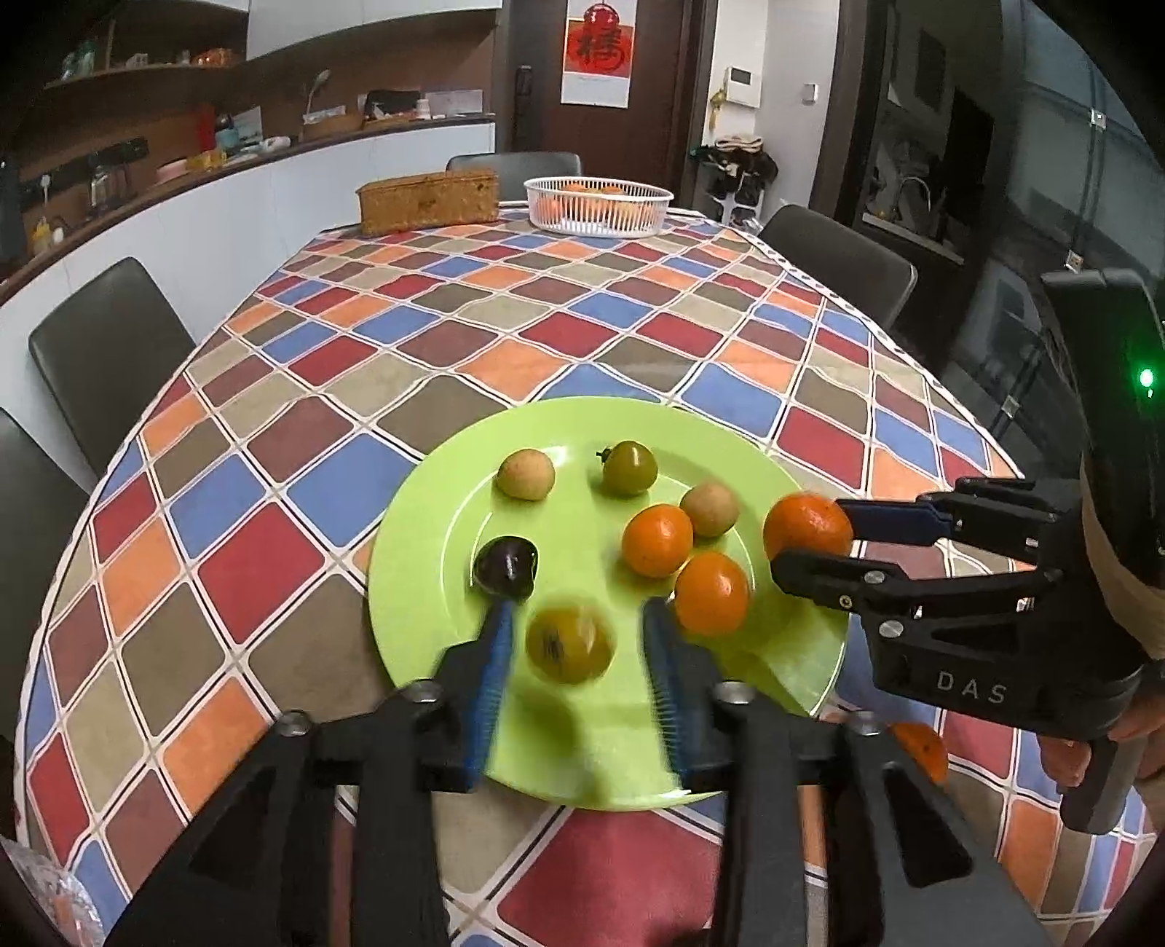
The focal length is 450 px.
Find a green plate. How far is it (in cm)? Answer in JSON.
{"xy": [430, 583], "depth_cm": 18.2}
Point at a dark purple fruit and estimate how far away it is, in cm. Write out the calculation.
Pixel: (507, 569)
Edges: (473, 561), (535, 572)
Size in pixels = sqrt((535 - 473)^2 + (572 - 561)^2) = 63 px
Actual size: about 2.6 cm
Depth = focal length * actual size / size in pixels = 450 * 2.6 / 63 = 18.6 cm
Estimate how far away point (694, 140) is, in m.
1.601
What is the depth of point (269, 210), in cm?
111.5
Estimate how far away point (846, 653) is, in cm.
18.0
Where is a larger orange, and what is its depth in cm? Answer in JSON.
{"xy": [807, 525], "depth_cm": 16.2}
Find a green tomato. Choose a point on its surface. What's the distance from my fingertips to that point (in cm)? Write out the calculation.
Where the fingertips would meet: at (576, 612), depth: about 13.1 cm
Green tomato: at (628, 467), depth: about 22.3 cm
Ahead = object depth - fingertip depth = 22.3 - 13.1 = 9.2 cm
Right of the fingertips: about 2.6 cm
Down from the fingertips: about -4.9 cm
Straight-line distance = sqrt(ahead^2 + right^2 + down^2) = sqrt(9.2^2 + 2.6^2 + (-4.9)^2) = 10.7 cm
